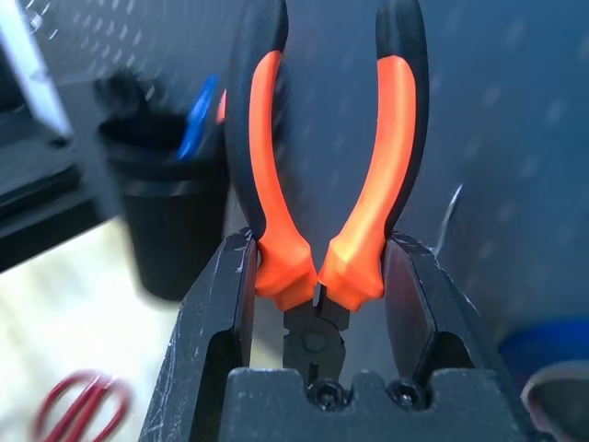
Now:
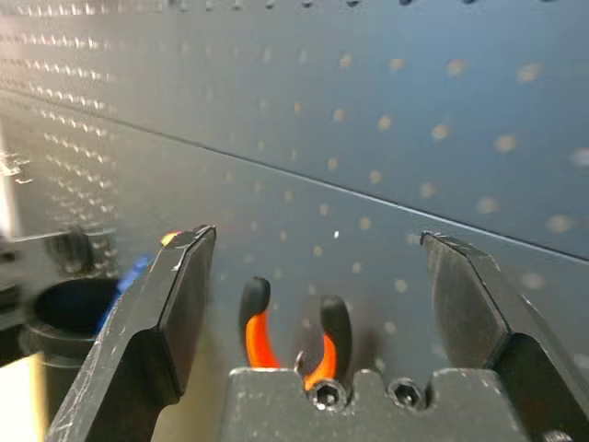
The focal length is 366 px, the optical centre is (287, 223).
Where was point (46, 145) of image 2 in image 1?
out of view
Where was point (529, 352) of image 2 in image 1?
on the gripper
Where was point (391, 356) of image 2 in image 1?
[534, 142]
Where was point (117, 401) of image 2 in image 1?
on the gripper
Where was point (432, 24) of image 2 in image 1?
out of view
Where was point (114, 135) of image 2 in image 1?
out of view
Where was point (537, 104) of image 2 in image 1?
out of view
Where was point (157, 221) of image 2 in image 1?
[212, 37]
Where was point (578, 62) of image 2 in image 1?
out of view
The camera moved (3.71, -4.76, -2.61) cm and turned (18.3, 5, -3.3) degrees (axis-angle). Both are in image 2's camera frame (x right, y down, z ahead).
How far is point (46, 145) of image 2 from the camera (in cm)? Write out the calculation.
In image 1: out of view, so can't triangulate
Estimated depth ≈ 44.3 cm
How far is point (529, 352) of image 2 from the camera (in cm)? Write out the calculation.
In image 1: it moves with the camera, so can't triangulate
Estimated depth ≈ 7.6 cm
